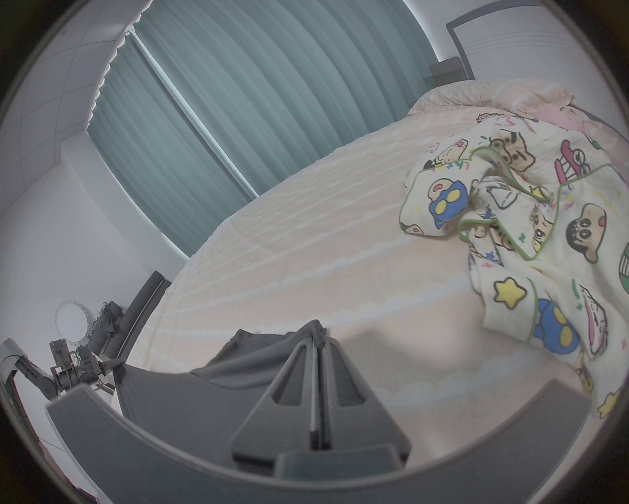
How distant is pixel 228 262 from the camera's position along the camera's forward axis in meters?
0.475

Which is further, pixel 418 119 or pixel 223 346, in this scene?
pixel 418 119

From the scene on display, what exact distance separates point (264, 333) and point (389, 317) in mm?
147

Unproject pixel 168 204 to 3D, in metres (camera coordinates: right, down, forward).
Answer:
(-1.710, -0.552, 1.563)

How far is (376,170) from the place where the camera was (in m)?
0.370

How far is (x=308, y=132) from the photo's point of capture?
43.61 inches

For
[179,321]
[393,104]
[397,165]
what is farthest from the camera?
[393,104]

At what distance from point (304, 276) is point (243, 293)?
13.9 cm

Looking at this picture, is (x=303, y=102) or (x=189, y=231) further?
(x=189, y=231)

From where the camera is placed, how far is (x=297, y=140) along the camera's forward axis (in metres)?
1.153

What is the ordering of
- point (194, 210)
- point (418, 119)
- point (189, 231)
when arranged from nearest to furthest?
1. point (418, 119)
2. point (194, 210)
3. point (189, 231)

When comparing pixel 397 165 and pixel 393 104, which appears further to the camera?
pixel 393 104

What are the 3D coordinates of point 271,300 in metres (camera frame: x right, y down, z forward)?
(-0.064, 0.072, 0.243)

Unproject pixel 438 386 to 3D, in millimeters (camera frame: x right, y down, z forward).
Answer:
(84, 90, 79)

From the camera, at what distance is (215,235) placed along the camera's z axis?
3.408 ft

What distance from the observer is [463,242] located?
0.138 metres

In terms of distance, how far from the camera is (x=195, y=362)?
0.230 meters

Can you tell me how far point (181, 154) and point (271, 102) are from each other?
3.253 feet

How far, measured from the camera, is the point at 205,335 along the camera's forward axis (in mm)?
273

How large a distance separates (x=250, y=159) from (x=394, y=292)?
1.510 metres

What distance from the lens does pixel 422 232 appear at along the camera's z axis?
16.2 centimetres

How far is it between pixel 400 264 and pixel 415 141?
42.9cm

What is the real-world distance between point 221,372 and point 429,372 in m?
0.214
